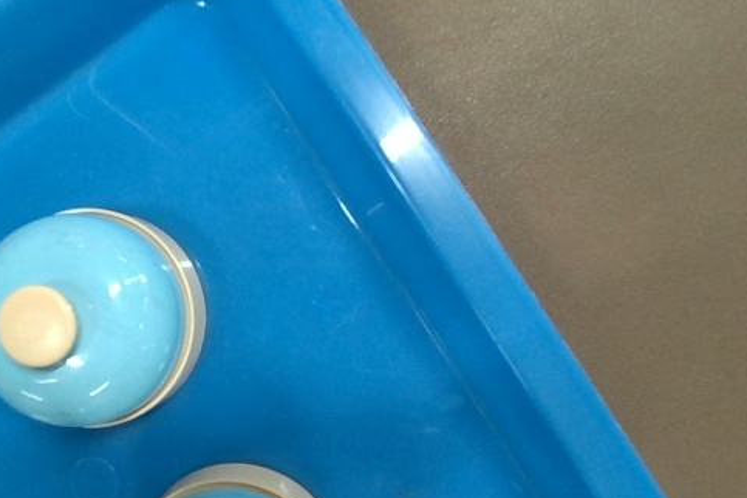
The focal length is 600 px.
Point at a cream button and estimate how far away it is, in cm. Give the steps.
Location: (34, 320)
Edge pixels: (36, 286), (36, 367)
Apparent size = 367 - 286 = 81 px
True size ~ 1.9 cm
Depth = focal length * true size / apparent size = 600 * 1.9 / 81 = 14.1 cm
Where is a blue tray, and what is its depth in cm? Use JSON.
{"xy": [183, 84], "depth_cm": 18.1}
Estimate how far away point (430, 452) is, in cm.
18.0
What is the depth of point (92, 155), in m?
0.18
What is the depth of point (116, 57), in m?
0.18
